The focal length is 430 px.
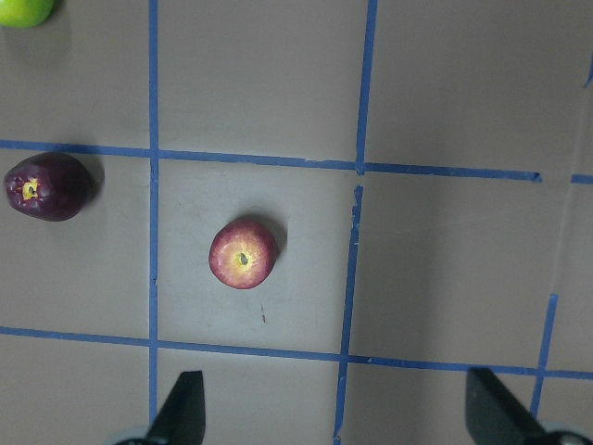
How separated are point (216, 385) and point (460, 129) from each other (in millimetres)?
425

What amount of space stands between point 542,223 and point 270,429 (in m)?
0.415

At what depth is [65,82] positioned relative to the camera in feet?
1.614

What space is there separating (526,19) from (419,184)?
0.203 m

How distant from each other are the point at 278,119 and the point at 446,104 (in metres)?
0.185

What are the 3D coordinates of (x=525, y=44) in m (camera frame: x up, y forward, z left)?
(0.192, 0.456, -0.241)

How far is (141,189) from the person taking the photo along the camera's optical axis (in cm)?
50.9

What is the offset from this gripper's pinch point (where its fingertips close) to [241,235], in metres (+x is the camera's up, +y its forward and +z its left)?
(0.045, 0.299, 0.074)

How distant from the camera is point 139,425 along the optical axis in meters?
0.561

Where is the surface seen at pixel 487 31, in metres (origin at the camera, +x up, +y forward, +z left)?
(0.205, 0.456, -0.201)

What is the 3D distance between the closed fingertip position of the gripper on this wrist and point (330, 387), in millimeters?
404

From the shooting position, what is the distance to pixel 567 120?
0.467m

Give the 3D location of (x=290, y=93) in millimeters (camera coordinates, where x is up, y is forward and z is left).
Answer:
(146, 479, 9)

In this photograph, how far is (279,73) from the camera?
47.6cm

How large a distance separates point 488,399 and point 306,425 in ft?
1.544

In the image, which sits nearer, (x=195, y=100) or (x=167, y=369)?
(x=195, y=100)

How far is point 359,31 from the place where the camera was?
464 millimetres

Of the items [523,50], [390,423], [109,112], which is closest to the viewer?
[523,50]

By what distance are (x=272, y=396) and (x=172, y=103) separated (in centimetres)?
37.6

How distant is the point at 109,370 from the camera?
1.805ft

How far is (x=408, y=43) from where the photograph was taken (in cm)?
46.3

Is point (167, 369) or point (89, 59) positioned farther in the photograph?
point (167, 369)

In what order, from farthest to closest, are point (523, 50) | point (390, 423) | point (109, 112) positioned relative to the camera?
point (390, 423) > point (109, 112) > point (523, 50)

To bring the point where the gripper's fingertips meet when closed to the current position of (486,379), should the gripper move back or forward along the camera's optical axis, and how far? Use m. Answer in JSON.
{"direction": "back", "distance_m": 0.027}

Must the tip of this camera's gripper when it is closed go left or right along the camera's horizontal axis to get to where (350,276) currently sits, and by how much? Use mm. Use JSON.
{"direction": "right", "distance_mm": 49}

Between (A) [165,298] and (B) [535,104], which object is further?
(A) [165,298]

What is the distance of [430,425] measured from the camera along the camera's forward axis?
538 millimetres
